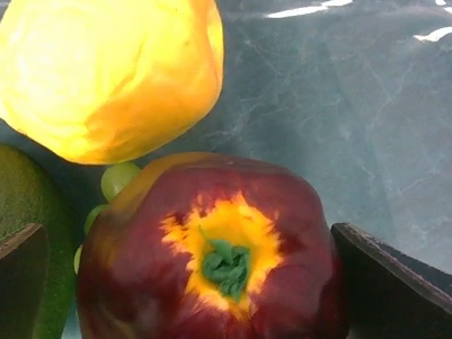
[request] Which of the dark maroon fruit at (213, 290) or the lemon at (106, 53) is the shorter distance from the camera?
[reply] The dark maroon fruit.
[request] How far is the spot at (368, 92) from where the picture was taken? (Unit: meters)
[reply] 0.224m.
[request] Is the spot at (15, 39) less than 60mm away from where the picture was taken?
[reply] No.
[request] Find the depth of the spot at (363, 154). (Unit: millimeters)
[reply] 225mm.
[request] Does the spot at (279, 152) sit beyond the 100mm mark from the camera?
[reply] Yes.
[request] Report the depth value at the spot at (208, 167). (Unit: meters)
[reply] 0.114m.
